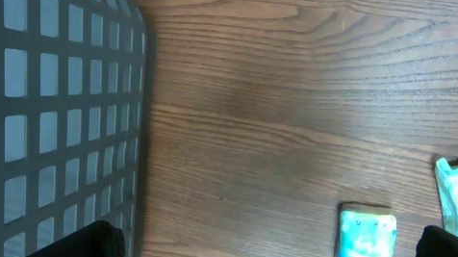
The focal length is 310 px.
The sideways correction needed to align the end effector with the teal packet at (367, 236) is 3.9 in right.
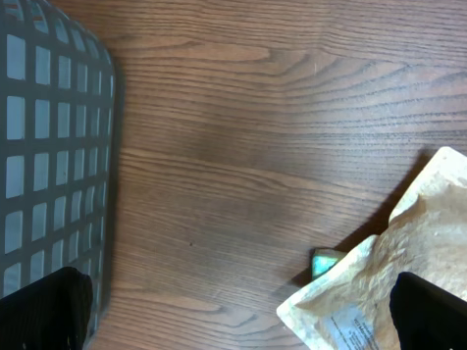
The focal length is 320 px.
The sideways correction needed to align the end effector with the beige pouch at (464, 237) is 6.7 in right.
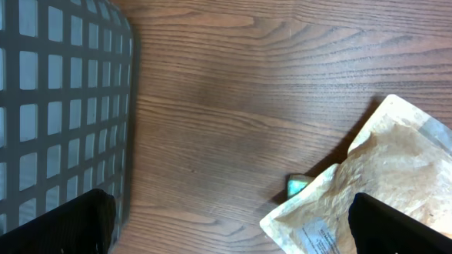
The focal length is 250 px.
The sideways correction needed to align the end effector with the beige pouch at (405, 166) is 6.6 in right.
